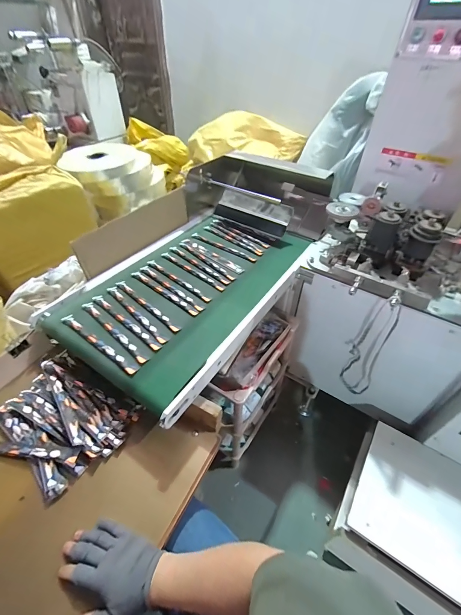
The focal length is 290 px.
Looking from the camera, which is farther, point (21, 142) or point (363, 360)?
point (21, 142)

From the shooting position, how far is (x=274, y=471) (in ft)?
3.332

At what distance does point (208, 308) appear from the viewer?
2.264ft

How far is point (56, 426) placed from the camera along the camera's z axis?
0.568m

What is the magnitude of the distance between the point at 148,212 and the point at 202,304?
0.355m

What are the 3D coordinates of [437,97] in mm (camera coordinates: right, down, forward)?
(545, -553, 757)

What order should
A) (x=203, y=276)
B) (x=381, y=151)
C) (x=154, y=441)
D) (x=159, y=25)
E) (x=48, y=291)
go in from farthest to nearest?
1. (x=159, y=25)
2. (x=48, y=291)
3. (x=381, y=151)
4. (x=203, y=276)
5. (x=154, y=441)

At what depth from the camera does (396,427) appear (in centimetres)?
90.7

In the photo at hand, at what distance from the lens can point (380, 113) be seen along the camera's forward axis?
83.6cm

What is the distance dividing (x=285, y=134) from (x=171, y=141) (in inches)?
29.32

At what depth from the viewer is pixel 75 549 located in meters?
0.439

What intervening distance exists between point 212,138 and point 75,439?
2071mm

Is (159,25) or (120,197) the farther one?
(159,25)

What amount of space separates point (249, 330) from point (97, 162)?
125.7cm

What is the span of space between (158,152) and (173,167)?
13.2cm

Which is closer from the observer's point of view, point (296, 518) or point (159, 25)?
point (296, 518)

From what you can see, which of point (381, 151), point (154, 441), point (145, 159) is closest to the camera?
point (154, 441)

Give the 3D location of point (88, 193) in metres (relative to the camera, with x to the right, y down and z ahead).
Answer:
(-0.716, -0.576, 1.447)

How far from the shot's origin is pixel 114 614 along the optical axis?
0.380m

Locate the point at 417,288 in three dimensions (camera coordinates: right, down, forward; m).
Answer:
(0.476, -0.047, 0.731)

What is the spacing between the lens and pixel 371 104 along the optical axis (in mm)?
928

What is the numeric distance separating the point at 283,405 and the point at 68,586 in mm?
861

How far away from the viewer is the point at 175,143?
185.2 centimetres
